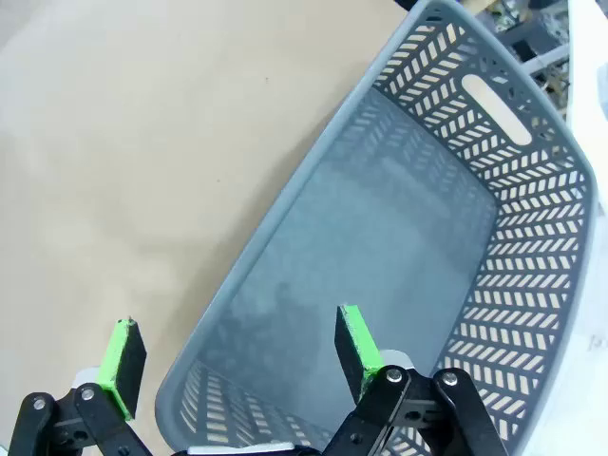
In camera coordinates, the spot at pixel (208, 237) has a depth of 23.9 centimetres.
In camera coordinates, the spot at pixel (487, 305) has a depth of 27.4 centimetres.
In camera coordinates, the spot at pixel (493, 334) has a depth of 24.9 centimetres.
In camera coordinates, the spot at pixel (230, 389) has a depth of 21.5 centimetres.
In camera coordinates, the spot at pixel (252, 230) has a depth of 25.0 centimetres.
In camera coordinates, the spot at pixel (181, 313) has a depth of 22.7 centimetres.
